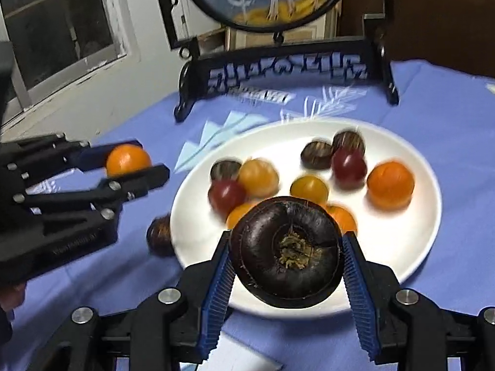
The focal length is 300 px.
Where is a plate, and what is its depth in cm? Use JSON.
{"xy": [395, 239], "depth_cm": 24.6}
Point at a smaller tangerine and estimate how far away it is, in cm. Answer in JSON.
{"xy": [128, 157], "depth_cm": 18.6}
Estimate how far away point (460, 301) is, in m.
0.193
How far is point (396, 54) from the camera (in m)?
1.098
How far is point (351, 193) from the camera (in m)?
0.303
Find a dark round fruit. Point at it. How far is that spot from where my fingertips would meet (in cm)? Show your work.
Where the fingertips would meet: at (292, 246), depth ≈ 12.9 cm
Dark round fruit: at (286, 257), depth ≈ 10.2 cm
Ahead = object depth − fingertip depth = 10.2 − 12.9 = -2.7 cm
Right of the fingertips ≈ -0.2 cm
Down from the fingertips ≈ -0.4 cm
Straight-line distance = √(ahead² + right² + down²) = √((-2.7)² + (-0.2)² + (-0.4)²) = 2.7 cm
